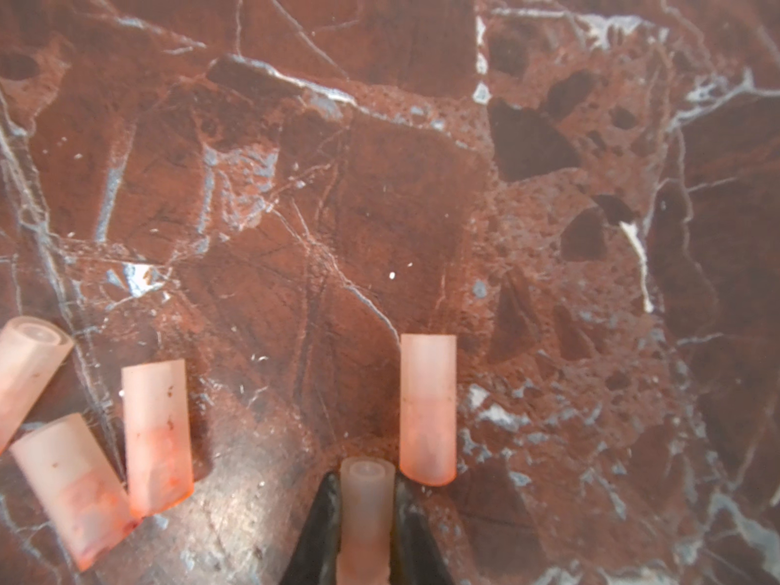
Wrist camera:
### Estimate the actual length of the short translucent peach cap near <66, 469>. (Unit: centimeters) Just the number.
3.5

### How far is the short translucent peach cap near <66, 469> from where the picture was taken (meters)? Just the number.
0.089

